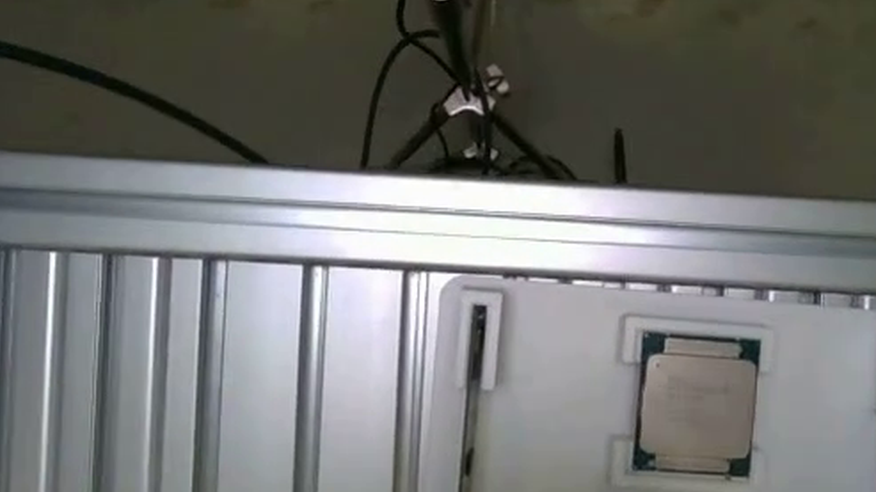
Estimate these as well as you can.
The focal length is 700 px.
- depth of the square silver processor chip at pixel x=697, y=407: 26.0 cm.
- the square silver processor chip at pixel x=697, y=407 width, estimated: 4.1 cm.
